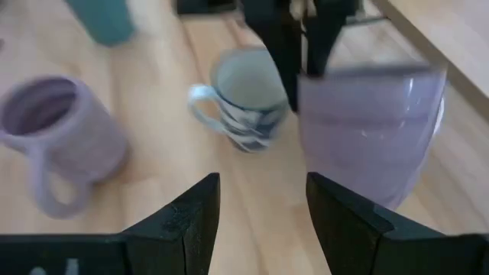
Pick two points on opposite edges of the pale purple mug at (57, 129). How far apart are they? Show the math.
Real size: about 12.8 cm
Edges: (30, 81), (91, 188)
Size in pixels = sqrt((91 - 30)^2 + (188 - 81)^2) = 123 px
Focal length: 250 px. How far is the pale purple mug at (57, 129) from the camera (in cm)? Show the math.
Distance from the camera = focal length * real size / size in pixels = 250 * 12.8 / 123 = 26.0 cm
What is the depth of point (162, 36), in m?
0.44
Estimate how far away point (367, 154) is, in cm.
15.2
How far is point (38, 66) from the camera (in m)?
0.40
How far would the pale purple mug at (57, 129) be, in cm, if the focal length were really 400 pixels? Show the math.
Distance from the camera = focal length * real size / size in pixels = 400 * 12.8 / 123 = 41.6 cm
